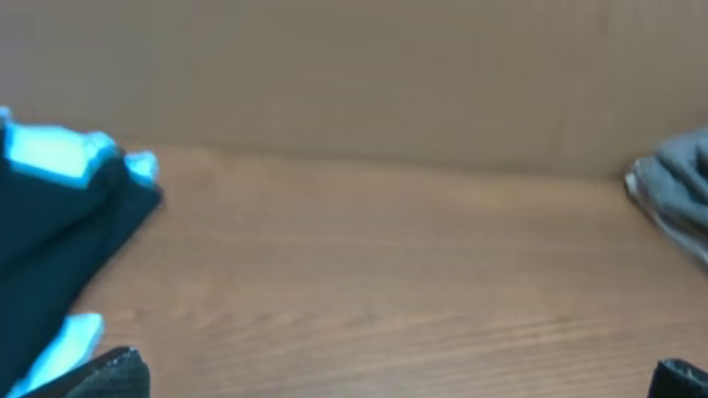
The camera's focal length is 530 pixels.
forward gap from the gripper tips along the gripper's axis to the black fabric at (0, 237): 26.7cm
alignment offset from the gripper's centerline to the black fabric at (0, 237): 30.3cm to the left and 13.3cm down
